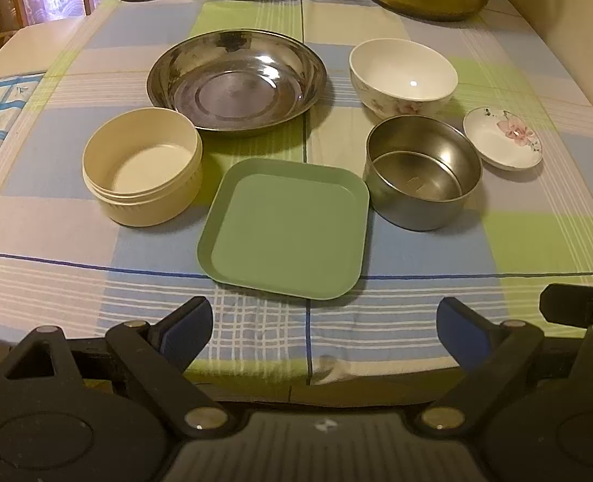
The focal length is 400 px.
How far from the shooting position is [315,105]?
46.2cm

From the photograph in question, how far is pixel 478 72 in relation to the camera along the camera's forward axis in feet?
1.71

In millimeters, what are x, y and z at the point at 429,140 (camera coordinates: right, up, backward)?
(138, 105, -398)

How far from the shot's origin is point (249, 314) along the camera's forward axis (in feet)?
1.06

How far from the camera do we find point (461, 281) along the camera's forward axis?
339mm

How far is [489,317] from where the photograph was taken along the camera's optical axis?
1.048 feet

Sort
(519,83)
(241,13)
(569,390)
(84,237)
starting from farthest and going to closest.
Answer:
1. (241,13)
2. (519,83)
3. (84,237)
4. (569,390)

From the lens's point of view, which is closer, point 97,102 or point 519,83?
point 97,102

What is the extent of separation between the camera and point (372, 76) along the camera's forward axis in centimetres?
44.3

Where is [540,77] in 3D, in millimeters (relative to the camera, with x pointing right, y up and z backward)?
(393, 258, -528)

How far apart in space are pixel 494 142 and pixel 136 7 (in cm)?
63.8

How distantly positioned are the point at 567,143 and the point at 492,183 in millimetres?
171

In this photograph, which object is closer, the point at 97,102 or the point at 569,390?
the point at 569,390

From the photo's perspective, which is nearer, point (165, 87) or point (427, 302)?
point (427, 302)

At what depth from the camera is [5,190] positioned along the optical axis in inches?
14.85

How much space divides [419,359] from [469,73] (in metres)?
0.43

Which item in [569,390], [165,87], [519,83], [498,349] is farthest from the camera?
[519,83]

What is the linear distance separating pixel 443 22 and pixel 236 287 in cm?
58.5

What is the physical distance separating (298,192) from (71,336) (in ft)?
0.82

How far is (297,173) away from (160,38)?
1.163ft

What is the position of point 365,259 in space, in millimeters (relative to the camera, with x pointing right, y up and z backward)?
(60, -16, -351)

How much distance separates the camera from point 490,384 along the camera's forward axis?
68 millimetres

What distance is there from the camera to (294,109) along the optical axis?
44.1 cm
